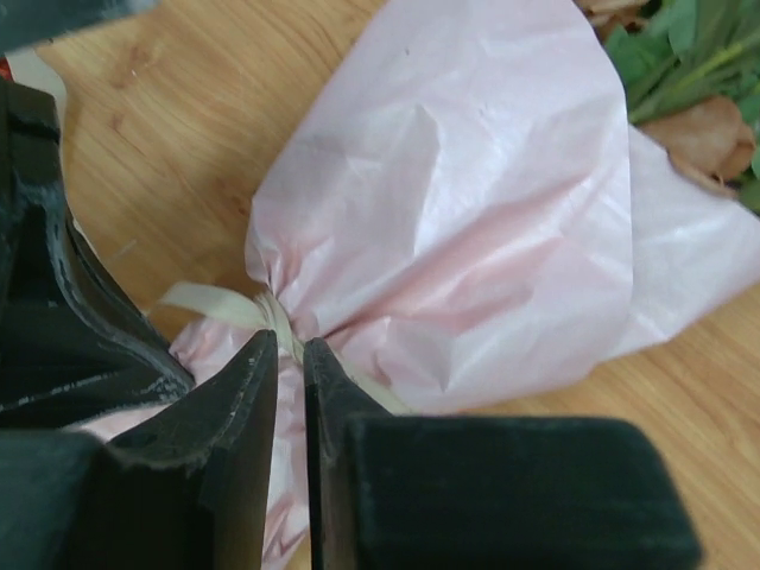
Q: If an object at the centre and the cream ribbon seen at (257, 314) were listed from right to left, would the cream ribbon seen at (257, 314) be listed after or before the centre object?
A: after
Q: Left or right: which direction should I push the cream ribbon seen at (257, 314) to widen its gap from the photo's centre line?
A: left
